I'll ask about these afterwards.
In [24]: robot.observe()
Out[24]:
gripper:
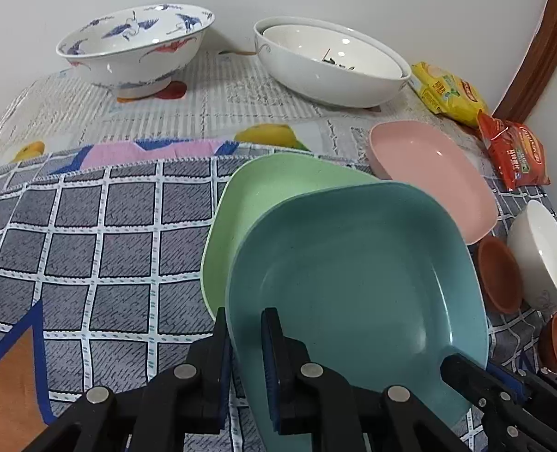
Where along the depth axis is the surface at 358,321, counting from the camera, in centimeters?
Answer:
14.1
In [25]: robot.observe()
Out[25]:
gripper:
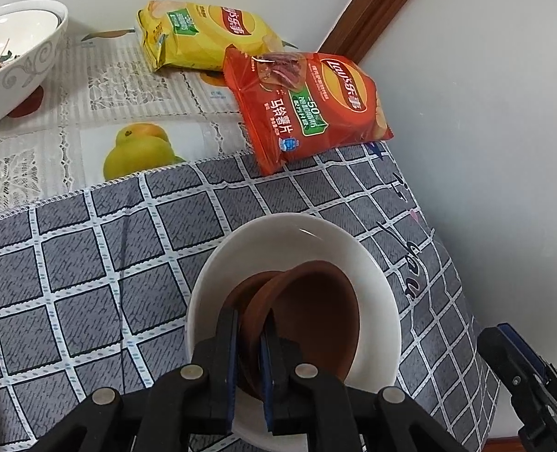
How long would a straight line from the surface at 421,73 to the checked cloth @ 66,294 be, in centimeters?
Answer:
52.2
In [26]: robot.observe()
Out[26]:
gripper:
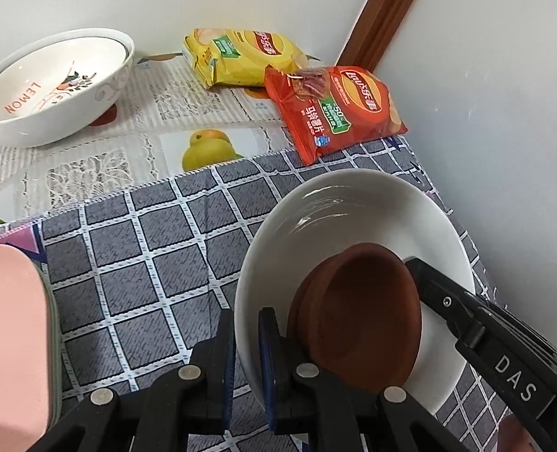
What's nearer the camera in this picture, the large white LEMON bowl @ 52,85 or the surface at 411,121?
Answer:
large white LEMON bowl @ 52,85
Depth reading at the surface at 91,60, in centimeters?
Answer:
24.9
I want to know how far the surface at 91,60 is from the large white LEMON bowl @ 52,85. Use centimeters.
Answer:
5.9
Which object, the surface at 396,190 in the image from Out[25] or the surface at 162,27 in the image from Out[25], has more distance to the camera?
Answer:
surface at 396,190 in the image from Out[25]
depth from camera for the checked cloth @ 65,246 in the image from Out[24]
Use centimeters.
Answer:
15.7
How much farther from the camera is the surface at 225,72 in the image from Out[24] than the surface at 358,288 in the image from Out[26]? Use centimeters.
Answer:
19.6
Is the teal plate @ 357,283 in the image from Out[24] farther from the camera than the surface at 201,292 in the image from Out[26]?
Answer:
No.
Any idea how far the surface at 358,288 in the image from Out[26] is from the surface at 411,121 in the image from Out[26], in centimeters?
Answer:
48.7
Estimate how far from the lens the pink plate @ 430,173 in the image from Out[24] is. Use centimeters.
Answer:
26.7
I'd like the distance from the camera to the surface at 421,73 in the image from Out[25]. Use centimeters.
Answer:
37.4
